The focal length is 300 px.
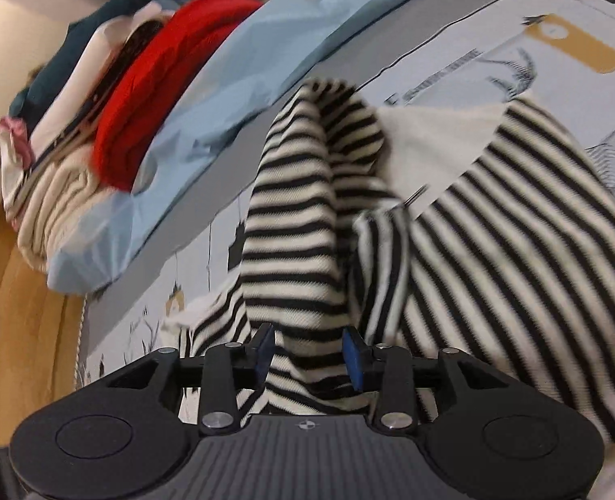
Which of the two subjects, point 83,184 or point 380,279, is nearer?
point 380,279

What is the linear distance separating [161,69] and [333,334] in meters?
0.597

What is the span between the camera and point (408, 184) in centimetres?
22.6

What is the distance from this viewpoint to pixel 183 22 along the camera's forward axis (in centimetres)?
46.4

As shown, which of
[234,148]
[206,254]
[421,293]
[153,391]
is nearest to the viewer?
[153,391]

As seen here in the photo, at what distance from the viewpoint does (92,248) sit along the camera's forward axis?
0.699m

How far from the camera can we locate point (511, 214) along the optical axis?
15.1 cm

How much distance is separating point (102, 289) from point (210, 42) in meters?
0.833

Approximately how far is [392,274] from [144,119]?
623 millimetres

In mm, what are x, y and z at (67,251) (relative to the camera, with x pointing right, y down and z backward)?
(-692, -3, -678)

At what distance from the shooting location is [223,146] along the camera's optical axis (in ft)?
1.768

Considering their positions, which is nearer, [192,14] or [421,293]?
[421,293]

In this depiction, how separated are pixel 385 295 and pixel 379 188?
8.5 cm

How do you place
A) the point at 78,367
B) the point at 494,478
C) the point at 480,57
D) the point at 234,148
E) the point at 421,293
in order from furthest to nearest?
the point at 78,367, the point at 234,148, the point at 480,57, the point at 421,293, the point at 494,478

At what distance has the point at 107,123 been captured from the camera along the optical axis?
1.763ft

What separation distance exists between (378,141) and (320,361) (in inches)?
7.23

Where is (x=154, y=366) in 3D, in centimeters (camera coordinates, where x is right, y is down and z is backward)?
(-4.6, 3.4, -7.7)

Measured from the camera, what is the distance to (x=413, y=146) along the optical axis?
0.776 feet

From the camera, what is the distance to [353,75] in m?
0.355

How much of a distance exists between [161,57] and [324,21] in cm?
31.8

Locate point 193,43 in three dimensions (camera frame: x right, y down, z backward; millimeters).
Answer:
(-218, -399, -456)

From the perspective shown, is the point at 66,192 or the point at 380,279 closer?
the point at 380,279

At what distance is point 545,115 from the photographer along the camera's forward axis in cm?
14.1
